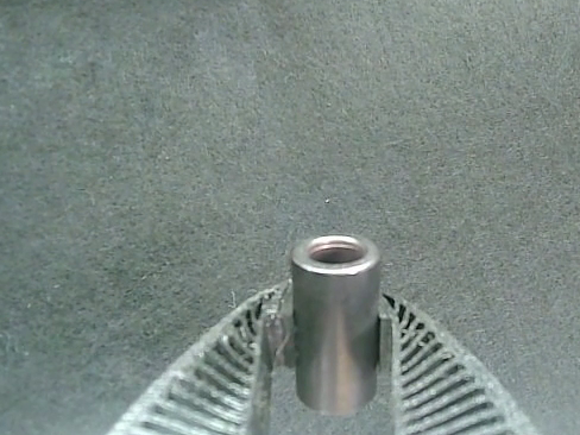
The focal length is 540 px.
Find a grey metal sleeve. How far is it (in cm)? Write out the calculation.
Location: (336, 322)
Endpoints: (334, 415), (336, 235)
Size in the image = √((336 - 334)² + (415 - 235)²) = 180 px
Real size ≈ 4.1 cm
Distance = focal length · real size / size in the image = 540 · 4.1 / 180 = 12.3 cm
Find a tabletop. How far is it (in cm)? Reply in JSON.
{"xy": [542, 115], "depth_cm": 24.0}
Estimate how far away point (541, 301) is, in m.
0.216
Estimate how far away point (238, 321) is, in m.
0.113
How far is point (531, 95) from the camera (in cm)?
24.2
